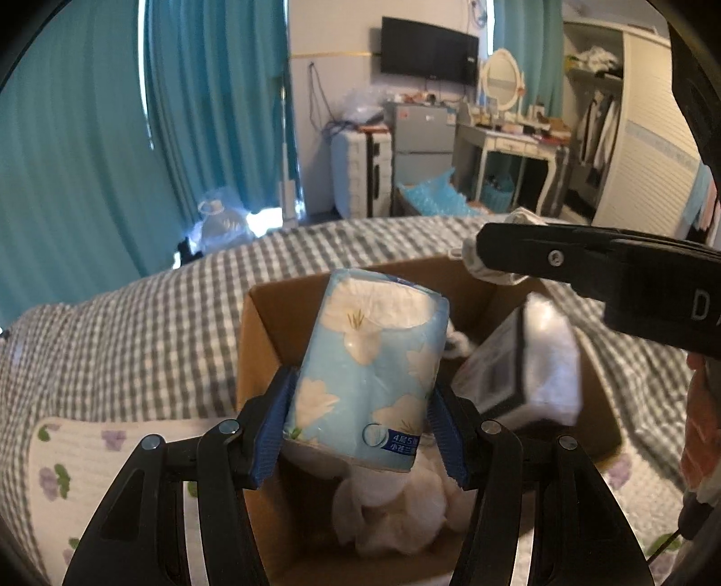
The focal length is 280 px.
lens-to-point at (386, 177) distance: 5 feet.
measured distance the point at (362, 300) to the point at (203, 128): 6 feet.
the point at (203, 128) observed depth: 4 feet.
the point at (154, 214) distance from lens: 4 feet.
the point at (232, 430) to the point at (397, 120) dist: 5 feet.
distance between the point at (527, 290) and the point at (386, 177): 5 feet.
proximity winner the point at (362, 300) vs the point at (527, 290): The point at (362, 300).
